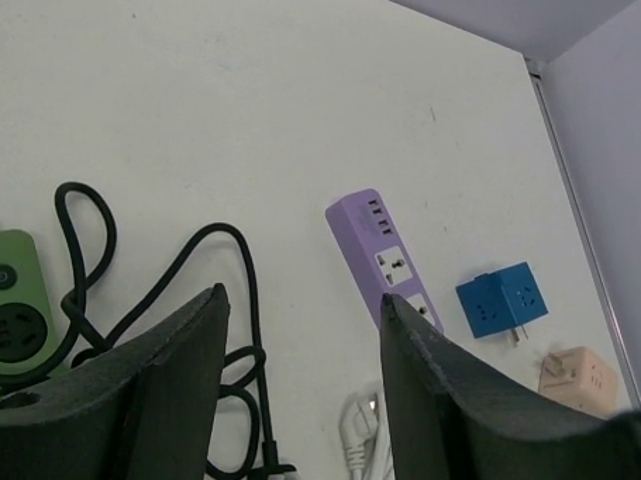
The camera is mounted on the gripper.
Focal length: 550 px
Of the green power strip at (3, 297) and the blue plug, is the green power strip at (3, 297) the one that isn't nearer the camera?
no
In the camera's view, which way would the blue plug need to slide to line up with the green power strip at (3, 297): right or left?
left
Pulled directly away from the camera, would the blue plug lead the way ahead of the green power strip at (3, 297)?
yes
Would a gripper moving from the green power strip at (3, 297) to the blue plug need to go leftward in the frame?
no
